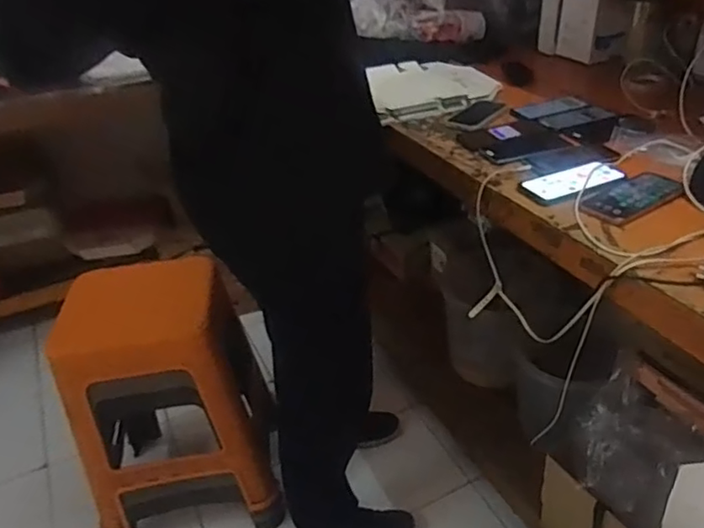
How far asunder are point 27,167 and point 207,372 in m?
1.135

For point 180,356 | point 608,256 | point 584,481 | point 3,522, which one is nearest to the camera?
point 608,256

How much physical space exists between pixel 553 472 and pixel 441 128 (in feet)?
2.308

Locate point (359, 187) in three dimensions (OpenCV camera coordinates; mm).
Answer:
(17, -124, 1024)

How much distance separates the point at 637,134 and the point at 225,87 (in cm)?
73.3

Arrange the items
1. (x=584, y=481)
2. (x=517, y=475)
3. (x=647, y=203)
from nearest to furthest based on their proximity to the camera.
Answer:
(x=647, y=203) → (x=584, y=481) → (x=517, y=475)

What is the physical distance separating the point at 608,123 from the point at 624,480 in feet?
2.189

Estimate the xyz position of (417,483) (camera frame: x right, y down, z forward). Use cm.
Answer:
(16.2, 53.6, 141.4)

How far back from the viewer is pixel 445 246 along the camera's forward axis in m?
1.887

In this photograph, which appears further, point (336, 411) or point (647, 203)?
point (336, 411)

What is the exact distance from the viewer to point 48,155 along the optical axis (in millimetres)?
1945

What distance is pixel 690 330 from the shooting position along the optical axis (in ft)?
2.202

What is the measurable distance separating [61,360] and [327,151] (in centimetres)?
61.7

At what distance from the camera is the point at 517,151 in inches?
42.55

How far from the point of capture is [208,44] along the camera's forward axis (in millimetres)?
767

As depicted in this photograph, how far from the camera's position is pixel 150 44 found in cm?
78.1

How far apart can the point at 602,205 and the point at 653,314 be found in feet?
0.729

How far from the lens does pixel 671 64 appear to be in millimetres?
1311

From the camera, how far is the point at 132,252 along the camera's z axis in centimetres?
206.6

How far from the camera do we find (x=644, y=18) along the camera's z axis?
1425mm

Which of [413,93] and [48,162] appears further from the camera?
[48,162]

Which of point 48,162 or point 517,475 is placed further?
point 48,162

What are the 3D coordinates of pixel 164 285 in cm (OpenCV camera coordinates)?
(-37.4, 4.8, 128.7)
